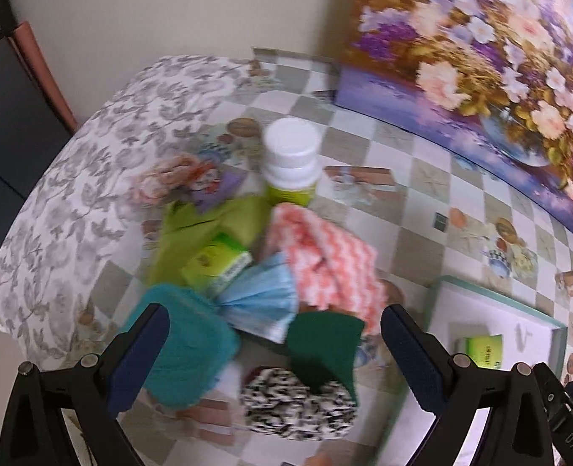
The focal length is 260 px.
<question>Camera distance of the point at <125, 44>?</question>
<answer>The camera sees the point at <125, 44> at a depth of 50.3 centimetres.</answer>
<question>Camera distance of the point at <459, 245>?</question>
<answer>The camera sees the point at <459, 245> at a depth of 28.1 centimetres.</answer>
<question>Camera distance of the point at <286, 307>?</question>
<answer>The camera sees the point at <286, 307> at a depth of 20.8 centimetres.</answer>
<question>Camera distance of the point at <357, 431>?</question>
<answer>The camera sees the point at <357, 431> at a depth of 19.8 centimetres.</answer>
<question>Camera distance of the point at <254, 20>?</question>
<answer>The camera sees the point at <254, 20> at a depth of 39.0 centimetres.</answer>
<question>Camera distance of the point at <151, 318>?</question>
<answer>The camera sees the point at <151, 318> at a depth of 8.9 centimetres.</answer>
